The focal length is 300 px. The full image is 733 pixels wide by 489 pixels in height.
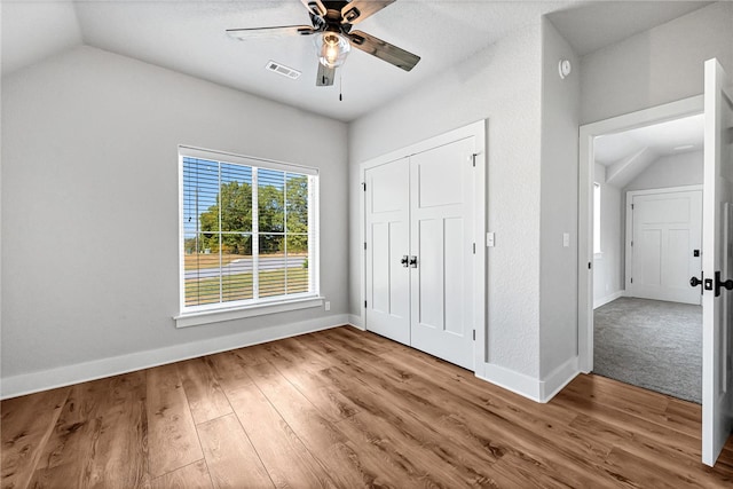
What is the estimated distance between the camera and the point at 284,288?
372 centimetres

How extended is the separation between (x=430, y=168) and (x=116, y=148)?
9.42ft

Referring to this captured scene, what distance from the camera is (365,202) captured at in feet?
12.9

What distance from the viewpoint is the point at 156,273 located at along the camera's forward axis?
284cm

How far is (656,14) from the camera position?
212 centimetres

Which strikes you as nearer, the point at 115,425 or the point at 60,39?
the point at 115,425

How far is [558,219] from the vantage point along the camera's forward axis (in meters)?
2.42

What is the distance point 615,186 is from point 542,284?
5.36 meters

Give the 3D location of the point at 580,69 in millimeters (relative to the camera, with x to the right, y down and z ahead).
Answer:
(1881, -1543, 2654)

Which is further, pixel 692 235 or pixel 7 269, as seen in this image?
pixel 692 235

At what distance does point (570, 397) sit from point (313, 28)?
10.2ft

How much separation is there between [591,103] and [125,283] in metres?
4.38

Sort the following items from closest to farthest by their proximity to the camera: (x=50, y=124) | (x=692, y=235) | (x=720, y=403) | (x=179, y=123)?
(x=720, y=403), (x=50, y=124), (x=179, y=123), (x=692, y=235)

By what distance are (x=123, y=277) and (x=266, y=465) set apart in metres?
2.16

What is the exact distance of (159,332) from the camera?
9.39 ft

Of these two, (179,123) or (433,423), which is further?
(179,123)

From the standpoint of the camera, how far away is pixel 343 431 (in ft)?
6.10

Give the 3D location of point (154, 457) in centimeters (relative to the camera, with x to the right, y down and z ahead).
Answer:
(-116, 116, 164)

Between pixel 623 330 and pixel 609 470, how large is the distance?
10.2 feet

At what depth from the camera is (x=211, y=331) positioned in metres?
3.14

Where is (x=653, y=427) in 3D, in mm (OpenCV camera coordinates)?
(1782, 1138, 1872)

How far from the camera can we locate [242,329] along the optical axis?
10.9 feet

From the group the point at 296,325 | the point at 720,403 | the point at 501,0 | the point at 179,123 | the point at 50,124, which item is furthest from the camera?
the point at 296,325
